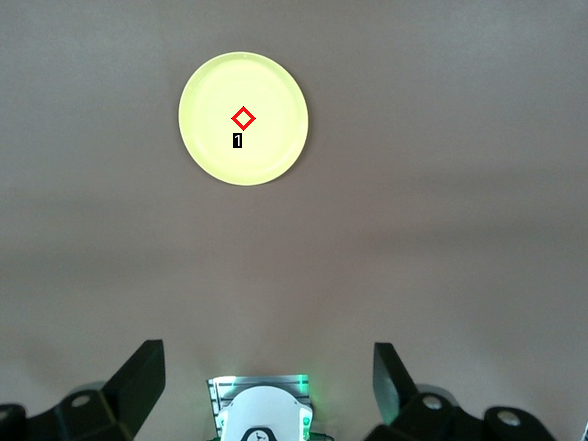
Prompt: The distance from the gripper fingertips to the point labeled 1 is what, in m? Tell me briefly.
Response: Around 0.420 m to the point labeled 1.

